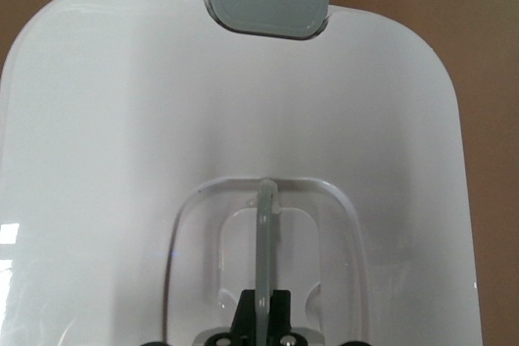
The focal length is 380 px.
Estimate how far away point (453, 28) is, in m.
0.43
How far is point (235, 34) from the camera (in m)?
0.21
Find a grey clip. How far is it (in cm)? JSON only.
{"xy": [249, 6], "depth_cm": 21.3}
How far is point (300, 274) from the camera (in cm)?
20.7
